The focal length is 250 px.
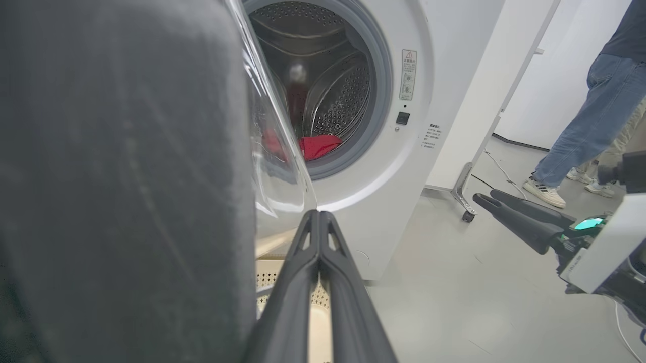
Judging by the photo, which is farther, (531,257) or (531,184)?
(531,184)

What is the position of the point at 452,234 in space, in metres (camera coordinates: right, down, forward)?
(0.513, 0.242, 0.973)

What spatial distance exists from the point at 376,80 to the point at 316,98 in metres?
0.325

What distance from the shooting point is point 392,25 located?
37.5cm

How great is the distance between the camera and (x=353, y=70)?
26.95 inches

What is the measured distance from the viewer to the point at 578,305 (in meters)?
0.768

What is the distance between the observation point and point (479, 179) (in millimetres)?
1637

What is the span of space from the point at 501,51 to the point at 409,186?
794 mm

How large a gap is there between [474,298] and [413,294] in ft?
0.651

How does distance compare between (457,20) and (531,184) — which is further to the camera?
(531,184)

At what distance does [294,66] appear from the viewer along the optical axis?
666 millimetres

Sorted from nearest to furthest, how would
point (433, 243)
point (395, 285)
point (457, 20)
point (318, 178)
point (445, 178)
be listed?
point (457, 20)
point (318, 178)
point (395, 285)
point (433, 243)
point (445, 178)

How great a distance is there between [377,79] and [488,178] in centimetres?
169.3

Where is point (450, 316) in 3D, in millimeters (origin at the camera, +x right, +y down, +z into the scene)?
(330, 370, 631)

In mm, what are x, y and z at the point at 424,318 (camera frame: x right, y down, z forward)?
(252, 361, 608)

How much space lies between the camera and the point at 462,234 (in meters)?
0.989

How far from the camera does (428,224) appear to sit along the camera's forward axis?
100.0 centimetres

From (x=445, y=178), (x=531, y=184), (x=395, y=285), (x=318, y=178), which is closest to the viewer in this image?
(x=318, y=178)

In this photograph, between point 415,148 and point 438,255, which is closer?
point 415,148

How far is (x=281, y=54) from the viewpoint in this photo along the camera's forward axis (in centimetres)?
64.2

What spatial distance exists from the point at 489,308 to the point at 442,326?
0.645ft

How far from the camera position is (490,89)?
0.976 metres

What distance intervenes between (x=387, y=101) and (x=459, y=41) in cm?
13.6
